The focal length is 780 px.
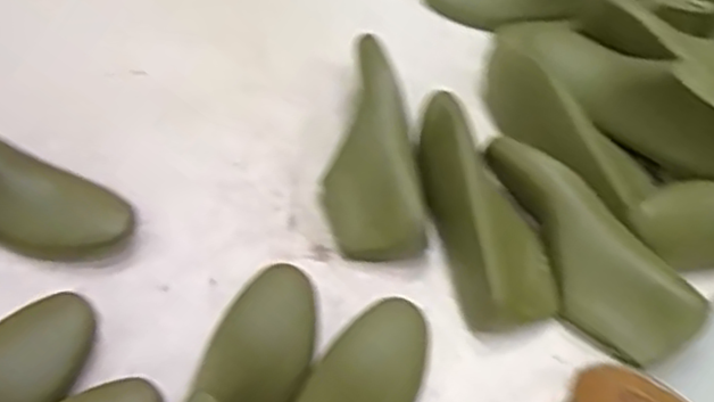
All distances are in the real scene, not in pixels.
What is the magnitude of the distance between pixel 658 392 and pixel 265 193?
396mm

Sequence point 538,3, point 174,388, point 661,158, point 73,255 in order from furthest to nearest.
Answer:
point 538,3, point 661,158, point 73,255, point 174,388

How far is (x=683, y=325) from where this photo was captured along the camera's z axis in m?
0.671

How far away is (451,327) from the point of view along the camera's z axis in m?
0.686

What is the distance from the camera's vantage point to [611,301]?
0.681 m

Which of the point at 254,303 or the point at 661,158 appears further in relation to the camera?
the point at 661,158

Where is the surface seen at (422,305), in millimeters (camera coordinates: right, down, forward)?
(58, 96, 699)

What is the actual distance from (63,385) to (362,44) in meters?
0.444

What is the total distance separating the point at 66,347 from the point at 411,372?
27.9cm

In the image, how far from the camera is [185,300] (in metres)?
0.676

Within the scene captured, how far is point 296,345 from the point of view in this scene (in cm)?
62.6

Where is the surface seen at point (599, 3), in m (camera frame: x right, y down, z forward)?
(0.260, -0.209, 0.880)

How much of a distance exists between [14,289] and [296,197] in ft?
0.892

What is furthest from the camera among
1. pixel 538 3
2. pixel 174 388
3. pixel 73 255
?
pixel 538 3

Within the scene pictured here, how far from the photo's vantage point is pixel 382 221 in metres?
0.728

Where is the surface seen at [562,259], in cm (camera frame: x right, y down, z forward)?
(18.4, 5.4, 70.7)

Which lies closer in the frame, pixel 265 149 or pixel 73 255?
pixel 73 255

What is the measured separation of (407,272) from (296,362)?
154 millimetres

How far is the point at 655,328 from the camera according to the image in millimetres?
671

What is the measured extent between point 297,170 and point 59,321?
292 mm

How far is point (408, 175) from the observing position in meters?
0.737

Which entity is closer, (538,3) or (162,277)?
(162,277)

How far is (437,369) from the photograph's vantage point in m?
0.648
